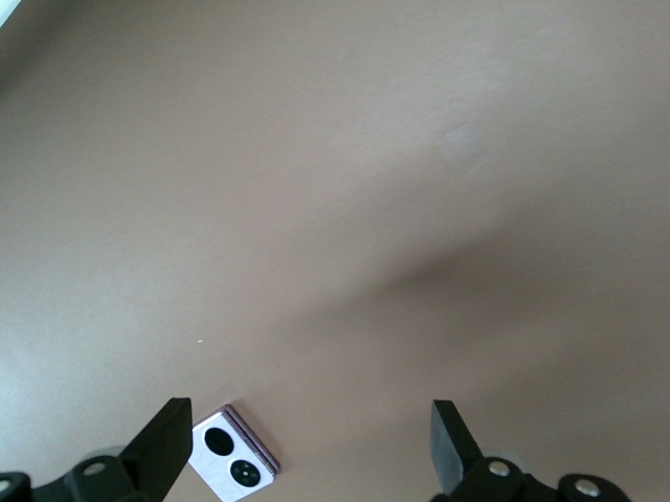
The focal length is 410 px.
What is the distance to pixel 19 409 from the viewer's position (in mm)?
461

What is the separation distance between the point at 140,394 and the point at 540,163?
1.369ft

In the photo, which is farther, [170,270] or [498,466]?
[170,270]

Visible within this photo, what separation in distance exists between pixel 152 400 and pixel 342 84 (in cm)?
35.2

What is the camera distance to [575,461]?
31.7 centimetres

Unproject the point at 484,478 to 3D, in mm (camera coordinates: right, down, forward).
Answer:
(36, 56, 100)

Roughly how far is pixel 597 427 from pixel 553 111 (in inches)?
9.28

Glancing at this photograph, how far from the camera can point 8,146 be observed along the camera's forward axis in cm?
36.4

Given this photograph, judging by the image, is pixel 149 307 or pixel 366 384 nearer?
pixel 366 384

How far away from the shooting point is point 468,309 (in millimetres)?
305

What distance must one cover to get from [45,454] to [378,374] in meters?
0.421

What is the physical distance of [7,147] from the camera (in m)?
0.364

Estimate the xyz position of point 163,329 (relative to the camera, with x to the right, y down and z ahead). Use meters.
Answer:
(-0.164, 0.070, 0.380)

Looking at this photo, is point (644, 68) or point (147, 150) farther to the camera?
point (147, 150)

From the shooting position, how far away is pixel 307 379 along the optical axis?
0.357 meters

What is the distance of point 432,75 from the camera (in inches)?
10.50

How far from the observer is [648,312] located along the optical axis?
27.5 cm
